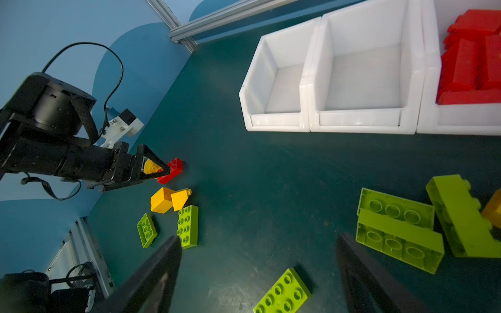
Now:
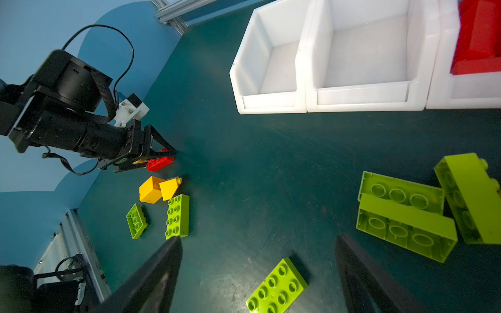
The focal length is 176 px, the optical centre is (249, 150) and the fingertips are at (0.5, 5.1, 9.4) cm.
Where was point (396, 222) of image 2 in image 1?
[392, 236]
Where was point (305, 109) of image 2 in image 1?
[308, 129]
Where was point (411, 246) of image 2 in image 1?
[405, 258]
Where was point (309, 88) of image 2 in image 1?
[312, 110]
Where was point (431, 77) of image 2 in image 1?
[420, 106]
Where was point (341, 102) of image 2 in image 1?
[341, 124]
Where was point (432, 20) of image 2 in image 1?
[418, 58]
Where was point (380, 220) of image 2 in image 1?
[376, 233]
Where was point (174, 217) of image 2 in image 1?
[184, 227]
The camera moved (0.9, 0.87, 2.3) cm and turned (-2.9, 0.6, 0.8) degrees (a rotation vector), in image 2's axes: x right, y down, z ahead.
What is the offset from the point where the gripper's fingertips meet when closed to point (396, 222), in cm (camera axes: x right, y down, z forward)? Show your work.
In image 1: (392, 236)
Lens distortion: small
Without the rotation = (392, 236) rotated by (2.9, -0.6, -0.8) degrees = (387, 223)
Parallax in x = 387 − 396 = -9 px, too small to triangulate
Estimated depth ≈ 16.0 cm
Right of the camera ≈ 13.4 cm
Down from the camera ≈ 6.2 cm
Offset = (right, down, depth) − fingertips = (13.4, 6.2, 16.0) − (0.5, 5.1, 9.4) = (12.9, 1.1, 6.6) cm
Between the fingers? no
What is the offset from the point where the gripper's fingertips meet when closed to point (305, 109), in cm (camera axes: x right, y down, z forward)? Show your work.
In image 1: (308, 129)
Lens distortion: small, but non-square pixels can throw off triangulation
Estimated depth ≈ 25.1 cm
Right of the camera ≈ 8.0 cm
Down from the camera ≈ -5.3 cm
Offset = (right, down, depth) − fingertips = (8.0, -5.3, 25.1) − (0.5, 5.1, 9.4) = (7.5, -10.4, 15.7) cm
Between the fingers? no
